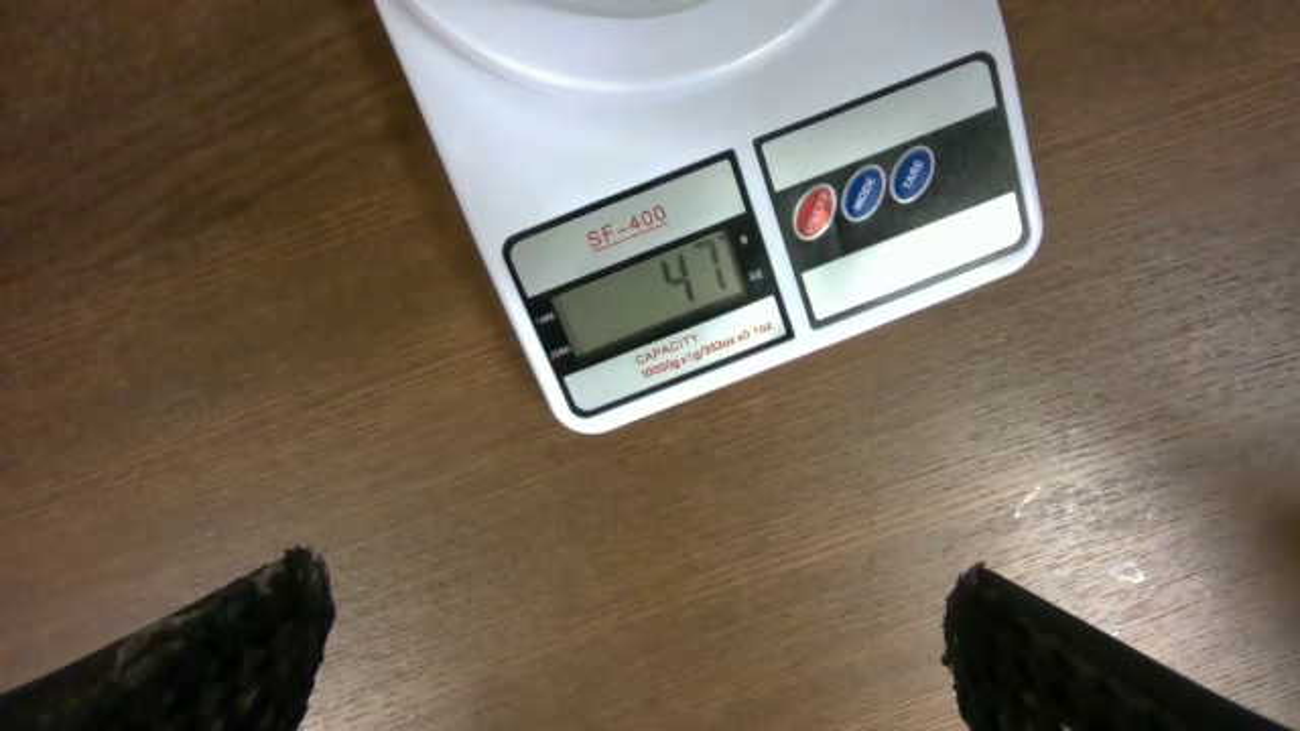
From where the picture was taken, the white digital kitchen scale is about 18.0 cm away.
